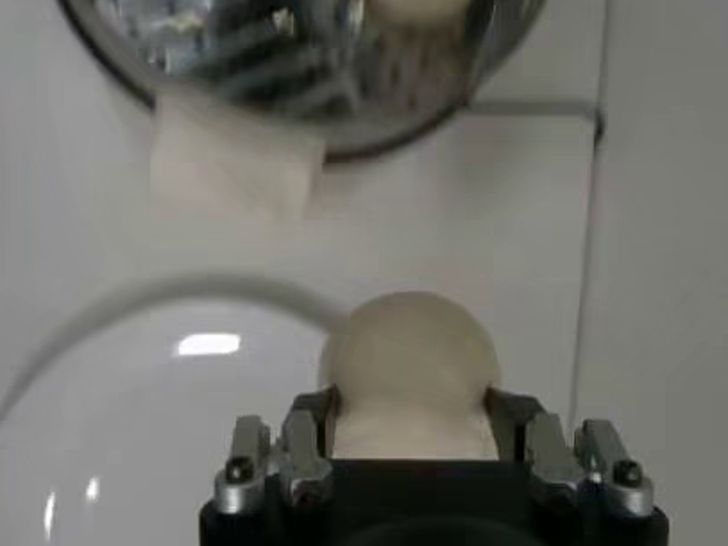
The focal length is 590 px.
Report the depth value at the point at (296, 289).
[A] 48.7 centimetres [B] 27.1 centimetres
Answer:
A
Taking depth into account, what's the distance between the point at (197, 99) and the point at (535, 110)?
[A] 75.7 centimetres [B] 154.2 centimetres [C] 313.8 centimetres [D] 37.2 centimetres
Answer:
D
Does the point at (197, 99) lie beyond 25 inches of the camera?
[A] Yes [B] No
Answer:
B
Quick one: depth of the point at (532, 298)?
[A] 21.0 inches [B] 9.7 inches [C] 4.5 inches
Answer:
A
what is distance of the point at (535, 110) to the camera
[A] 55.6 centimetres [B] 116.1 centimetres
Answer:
A
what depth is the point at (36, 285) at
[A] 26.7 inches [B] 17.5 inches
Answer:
B
